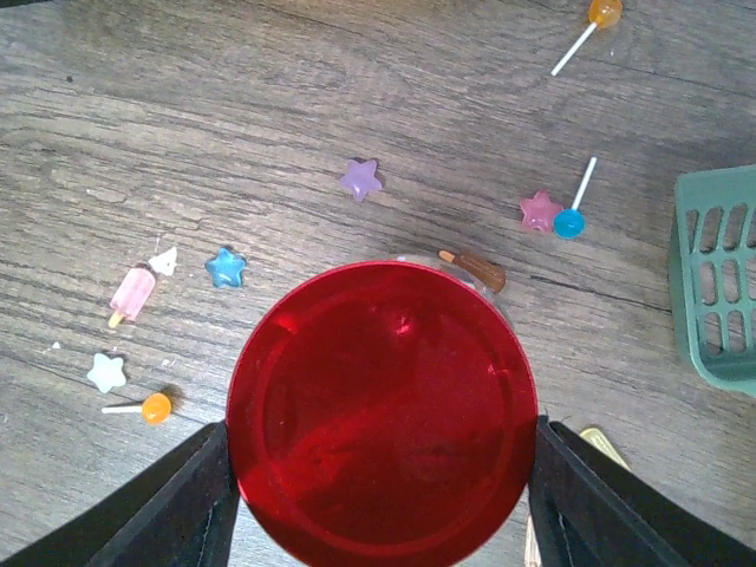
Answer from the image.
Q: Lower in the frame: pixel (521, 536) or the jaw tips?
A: Pixel (521, 536) is lower in the frame.
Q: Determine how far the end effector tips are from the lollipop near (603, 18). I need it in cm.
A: Something like 23.0 centimetres.
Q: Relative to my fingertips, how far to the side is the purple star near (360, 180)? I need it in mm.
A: Estimate: 11 millimetres to the left.
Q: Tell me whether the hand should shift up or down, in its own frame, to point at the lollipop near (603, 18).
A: You'd move up.
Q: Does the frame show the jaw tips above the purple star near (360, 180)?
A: No.
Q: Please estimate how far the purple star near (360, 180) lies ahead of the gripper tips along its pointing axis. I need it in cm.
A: 16.4 centimetres.
